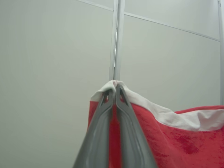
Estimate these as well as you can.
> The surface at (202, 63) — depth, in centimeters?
around 88.5 centimeters
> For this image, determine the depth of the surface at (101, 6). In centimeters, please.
around 69.0 centimeters
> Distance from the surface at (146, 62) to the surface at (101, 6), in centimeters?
around 45.4 centimeters
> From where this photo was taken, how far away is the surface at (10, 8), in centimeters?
around 53.3 centimeters
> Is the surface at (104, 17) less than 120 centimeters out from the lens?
yes
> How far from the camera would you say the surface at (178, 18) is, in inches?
around 31.9 inches
